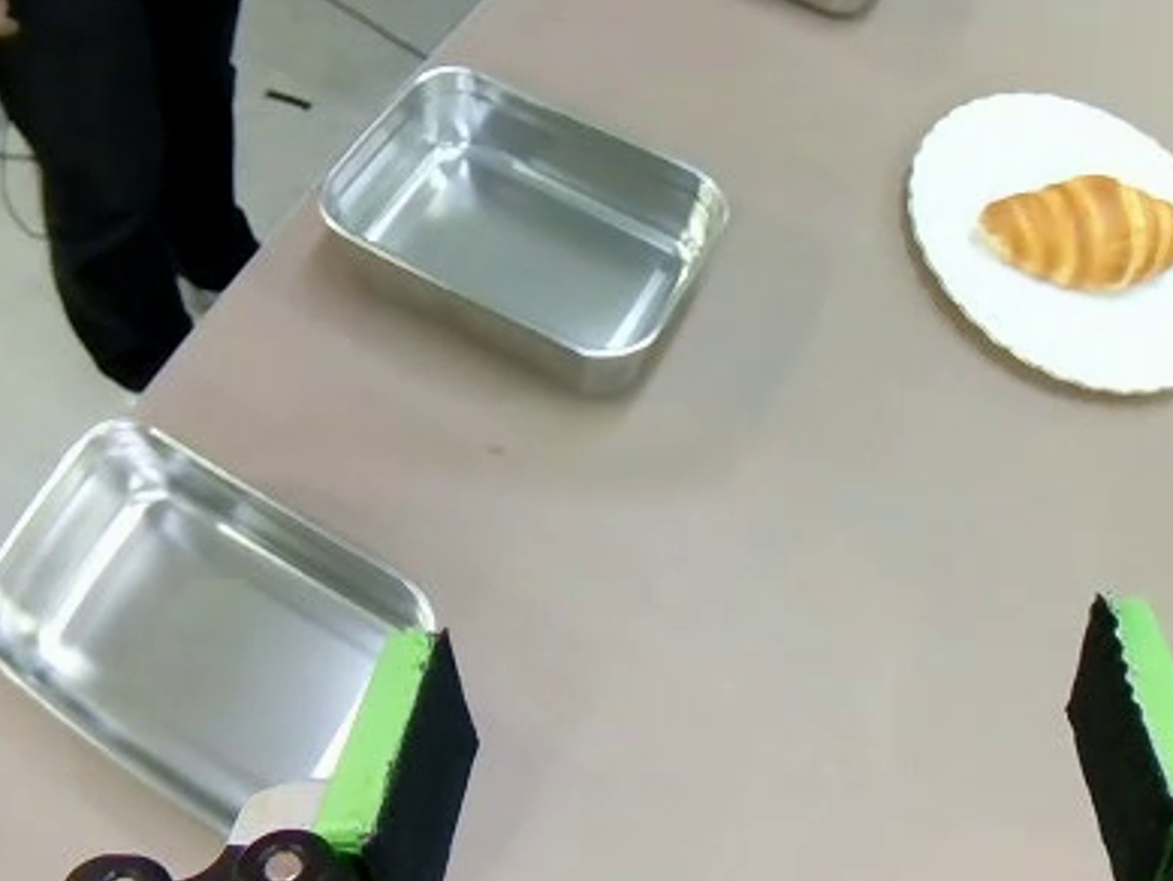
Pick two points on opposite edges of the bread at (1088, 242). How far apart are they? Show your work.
Physical size ~ 6.8 cm
Edges: (1088, 176), (1088, 291)
Apparent size = 291 - 176 = 115 px
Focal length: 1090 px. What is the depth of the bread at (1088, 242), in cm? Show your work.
Distance from the camera = focal length * physical size / apparent size = 1090 * 6.8 / 115 = 64.5 cm
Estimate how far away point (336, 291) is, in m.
0.551
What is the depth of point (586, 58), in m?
0.665
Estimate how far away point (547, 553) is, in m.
0.497
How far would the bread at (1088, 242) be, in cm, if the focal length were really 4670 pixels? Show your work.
Distance from the camera = focal length * physical size / apparent size = 4670 * 6.8 / 115 = 276.1 cm
